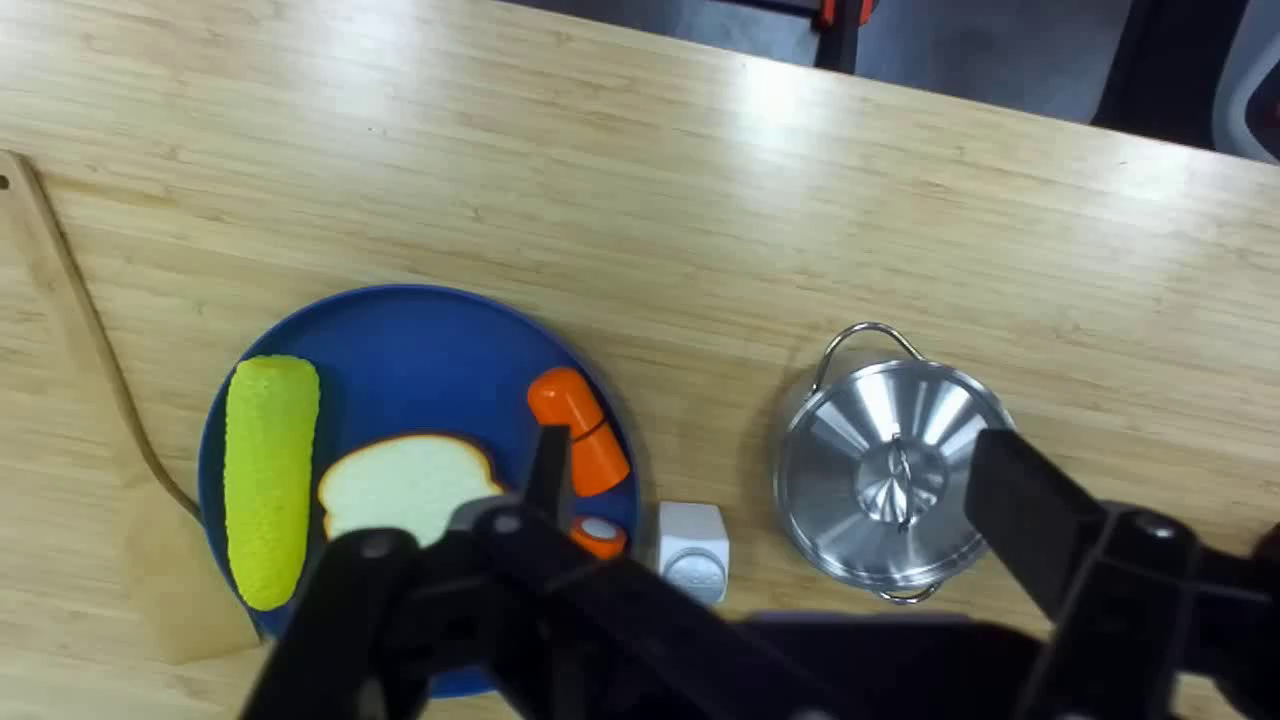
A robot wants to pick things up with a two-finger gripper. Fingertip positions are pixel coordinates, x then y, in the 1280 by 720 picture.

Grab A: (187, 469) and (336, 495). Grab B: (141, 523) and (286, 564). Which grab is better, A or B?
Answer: A

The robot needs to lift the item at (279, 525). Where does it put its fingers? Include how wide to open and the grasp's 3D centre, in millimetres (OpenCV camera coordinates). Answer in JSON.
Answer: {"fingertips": [[187, 461], [336, 487]], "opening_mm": 82, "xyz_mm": [-211, 61, 409]}

